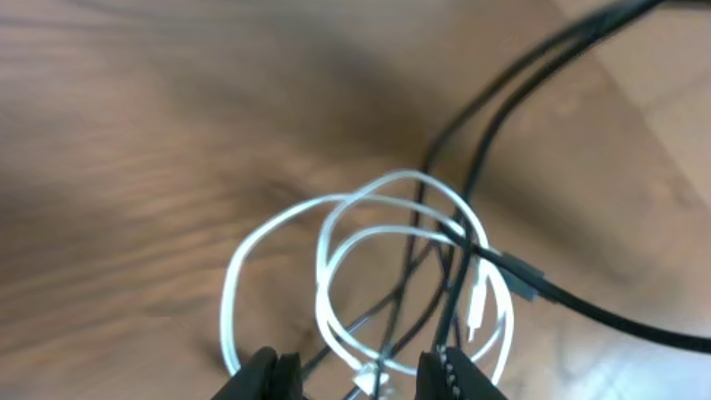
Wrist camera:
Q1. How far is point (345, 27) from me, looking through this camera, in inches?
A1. 19.5 in

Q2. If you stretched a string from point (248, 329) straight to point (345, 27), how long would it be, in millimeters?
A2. 333 mm

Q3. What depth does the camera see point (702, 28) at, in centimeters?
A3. 73.3 cm

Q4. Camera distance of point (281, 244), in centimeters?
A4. 33.6 cm

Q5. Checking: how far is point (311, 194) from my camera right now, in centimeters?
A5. 37.0 cm

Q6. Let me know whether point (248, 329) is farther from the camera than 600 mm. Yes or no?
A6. No

